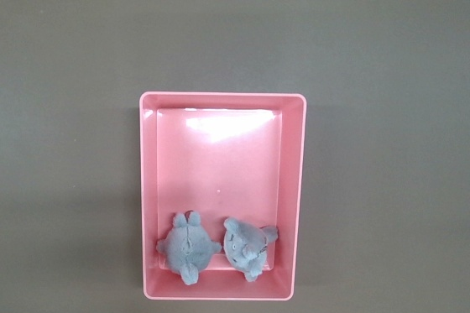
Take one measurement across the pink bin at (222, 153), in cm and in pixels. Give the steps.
Real span ~ 32.3 cm
Edge pixels: (221, 298), (223, 93)
Apparent span = sqrt((223 - 221)**2 + (298 - 93)**2) = 205 px
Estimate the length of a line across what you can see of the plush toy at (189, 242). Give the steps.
Real span ~ 8.6 cm
Edge pixels: (171, 269), (201, 227)
Apparent span = sqrt((201 - 171)**2 + (269 - 227)**2) = 52 px
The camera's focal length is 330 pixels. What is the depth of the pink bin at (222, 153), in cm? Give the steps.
Distance = focal length * real span / apparent span = 330 * 32.3 / 205 = 52.0 cm
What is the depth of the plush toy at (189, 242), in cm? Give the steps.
Distance = focal length * real span / apparent span = 330 * 8.6 / 52 = 54.6 cm
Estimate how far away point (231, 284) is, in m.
0.565
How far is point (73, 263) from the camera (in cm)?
61.4
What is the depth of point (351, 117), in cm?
56.3
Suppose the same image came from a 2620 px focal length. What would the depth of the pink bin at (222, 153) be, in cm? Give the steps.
Distance = focal length * real span / apparent span = 2620 * 32.3 / 205 = 412.8 cm
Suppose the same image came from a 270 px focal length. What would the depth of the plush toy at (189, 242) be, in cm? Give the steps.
Distance = focal length * real span / apparent span = 270 * 8.6 / 52 = 44.7 cm
